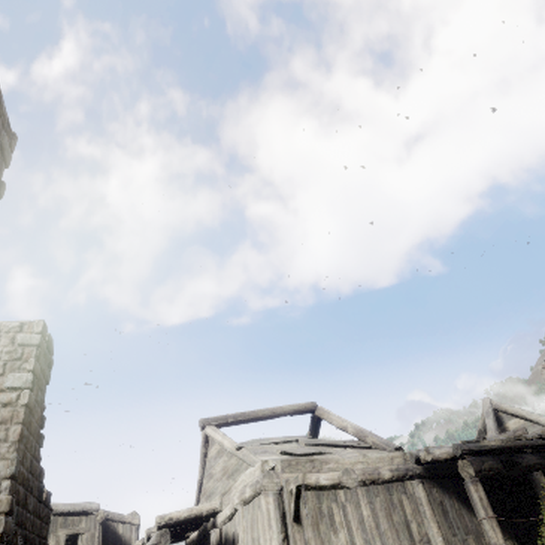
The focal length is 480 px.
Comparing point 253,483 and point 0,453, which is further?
point 253,483

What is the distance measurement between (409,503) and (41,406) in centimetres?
1140

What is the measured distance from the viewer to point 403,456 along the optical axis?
55.5 feet

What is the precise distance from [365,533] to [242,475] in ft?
12.8

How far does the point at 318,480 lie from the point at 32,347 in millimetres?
9161

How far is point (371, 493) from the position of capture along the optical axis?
623 inches

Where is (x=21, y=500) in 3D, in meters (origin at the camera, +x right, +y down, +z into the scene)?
(-6.63, 5.82, 12.82)

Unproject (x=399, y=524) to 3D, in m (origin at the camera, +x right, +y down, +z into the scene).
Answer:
(3.48, 7.04, 15.58)

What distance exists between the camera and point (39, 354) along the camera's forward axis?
532 inches

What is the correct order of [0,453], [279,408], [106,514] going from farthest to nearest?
1. [106,514]
2. [279,408]
3. [0,453]

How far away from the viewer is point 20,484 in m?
12.6

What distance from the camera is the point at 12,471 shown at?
39.0 feet

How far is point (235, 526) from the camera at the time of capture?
16.6 metres

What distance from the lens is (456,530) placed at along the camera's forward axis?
1611 centimetres

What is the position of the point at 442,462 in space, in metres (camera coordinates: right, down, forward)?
(4.85, 5.36, 15.81)

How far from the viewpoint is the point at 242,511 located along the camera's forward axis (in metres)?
16.0

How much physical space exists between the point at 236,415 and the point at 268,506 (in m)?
6.22

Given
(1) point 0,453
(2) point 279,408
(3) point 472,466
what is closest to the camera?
(1) point 0,453

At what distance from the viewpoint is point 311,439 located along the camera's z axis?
17.4 metres

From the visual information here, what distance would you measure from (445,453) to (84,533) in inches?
626

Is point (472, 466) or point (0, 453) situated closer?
point (0, 453)

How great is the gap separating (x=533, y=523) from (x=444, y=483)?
2986mm

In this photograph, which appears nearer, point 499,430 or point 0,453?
point 0,453
